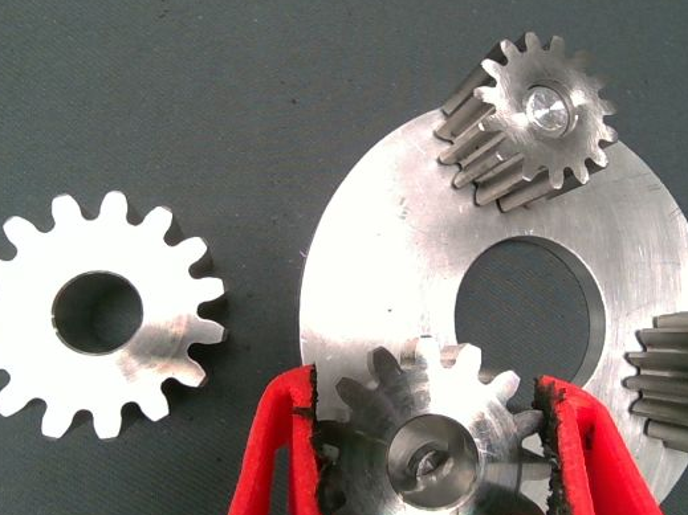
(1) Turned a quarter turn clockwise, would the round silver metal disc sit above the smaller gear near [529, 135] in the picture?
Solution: yes
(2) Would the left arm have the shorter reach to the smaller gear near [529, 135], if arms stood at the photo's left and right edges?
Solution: no
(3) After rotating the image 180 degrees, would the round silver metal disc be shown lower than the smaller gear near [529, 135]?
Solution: no
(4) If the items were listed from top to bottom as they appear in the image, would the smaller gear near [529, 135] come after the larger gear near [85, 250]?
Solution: no
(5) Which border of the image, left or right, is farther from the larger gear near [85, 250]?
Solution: right
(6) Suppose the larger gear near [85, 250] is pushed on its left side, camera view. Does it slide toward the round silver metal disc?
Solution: yes
